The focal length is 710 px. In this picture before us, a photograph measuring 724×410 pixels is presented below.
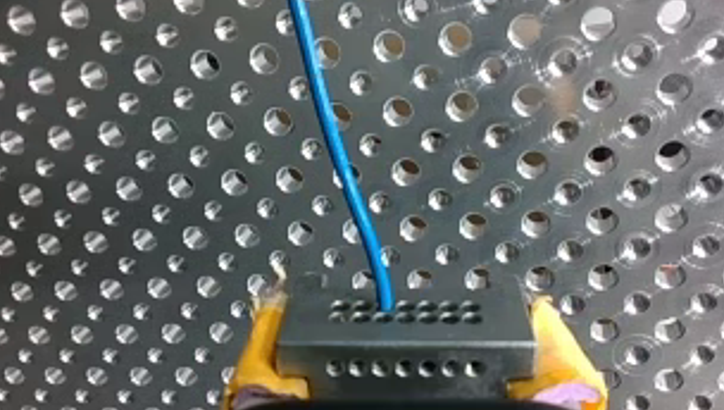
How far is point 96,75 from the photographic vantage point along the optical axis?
9.63 inches

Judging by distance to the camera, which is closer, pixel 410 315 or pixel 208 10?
pixel 410 315

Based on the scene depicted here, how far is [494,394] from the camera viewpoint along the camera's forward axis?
0.116 m

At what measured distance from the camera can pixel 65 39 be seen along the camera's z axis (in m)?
0.240

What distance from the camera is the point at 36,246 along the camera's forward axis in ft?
0.911

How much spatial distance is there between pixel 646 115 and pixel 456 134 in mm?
56

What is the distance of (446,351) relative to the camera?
4.48 inches

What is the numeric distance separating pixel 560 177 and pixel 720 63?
5.4 centimetres

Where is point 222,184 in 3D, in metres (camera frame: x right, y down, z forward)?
(-0.048, -0.007, 0.248)

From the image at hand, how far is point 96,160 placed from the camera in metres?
0.259

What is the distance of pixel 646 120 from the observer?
0.208 m

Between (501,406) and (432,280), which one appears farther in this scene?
(432,280)

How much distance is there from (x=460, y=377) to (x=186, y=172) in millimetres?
159

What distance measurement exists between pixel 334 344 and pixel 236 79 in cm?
13.6

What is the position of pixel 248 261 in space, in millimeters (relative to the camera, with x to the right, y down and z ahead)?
(-41, 20, 258)

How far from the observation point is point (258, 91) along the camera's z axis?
0.231 metres

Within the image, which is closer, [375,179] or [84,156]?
[375,179]

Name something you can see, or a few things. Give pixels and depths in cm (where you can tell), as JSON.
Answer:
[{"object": "blue cable", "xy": [332, 137]}, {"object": "dark connector", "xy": [406, 337], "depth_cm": 11.6}, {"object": "perforated table", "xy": [658, 160], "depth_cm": 21.1}]
